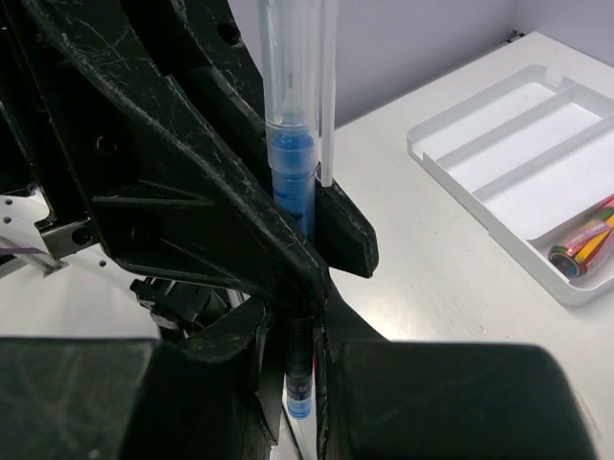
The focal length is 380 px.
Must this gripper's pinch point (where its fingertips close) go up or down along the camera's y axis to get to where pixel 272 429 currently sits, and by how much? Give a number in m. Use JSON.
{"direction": "down", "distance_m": 0.020}

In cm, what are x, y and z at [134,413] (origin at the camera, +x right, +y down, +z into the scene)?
(-1.5, 1.5, 3.0)

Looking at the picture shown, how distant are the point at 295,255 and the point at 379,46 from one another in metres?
0.686

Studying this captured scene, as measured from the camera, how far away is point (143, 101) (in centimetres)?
8.6

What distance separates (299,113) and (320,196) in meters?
0.023

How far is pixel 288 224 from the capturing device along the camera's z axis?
0.084 meters

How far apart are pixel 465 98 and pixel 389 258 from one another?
1.153ft

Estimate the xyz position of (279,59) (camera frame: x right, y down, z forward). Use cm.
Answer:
(-0.7, -3.1, 6.9)

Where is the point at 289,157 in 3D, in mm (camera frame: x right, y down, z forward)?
(-5, -14, 78)

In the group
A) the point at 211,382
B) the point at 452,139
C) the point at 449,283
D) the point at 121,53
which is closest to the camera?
the point at 211,382

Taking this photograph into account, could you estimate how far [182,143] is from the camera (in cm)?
8.5

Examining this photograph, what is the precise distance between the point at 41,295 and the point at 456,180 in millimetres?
701

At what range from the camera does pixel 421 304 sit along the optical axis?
47.0 cm

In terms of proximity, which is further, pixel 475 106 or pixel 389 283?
pixel 475 106

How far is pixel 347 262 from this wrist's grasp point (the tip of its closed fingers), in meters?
0.058

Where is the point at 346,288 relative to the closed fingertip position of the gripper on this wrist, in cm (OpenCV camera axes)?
(4.8, 6.4, 35.7)

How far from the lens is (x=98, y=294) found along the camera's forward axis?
0.608 metres

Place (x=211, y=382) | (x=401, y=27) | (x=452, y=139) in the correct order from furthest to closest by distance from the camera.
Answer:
(x=401, y=27) > (x=452, y=139) > (x=211, y=382)

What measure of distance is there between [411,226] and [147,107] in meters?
0.488

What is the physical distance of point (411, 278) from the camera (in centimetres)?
49.3

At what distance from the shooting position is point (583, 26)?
63.2cm

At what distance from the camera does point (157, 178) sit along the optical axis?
10.3 cm

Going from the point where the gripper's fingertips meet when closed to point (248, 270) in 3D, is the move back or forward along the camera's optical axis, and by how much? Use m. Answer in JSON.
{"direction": "back", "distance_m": 0.056}

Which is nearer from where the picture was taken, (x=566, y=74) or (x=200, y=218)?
(x=200, y=218)

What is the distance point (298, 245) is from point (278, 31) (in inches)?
1.67

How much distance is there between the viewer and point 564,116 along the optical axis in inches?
22.89
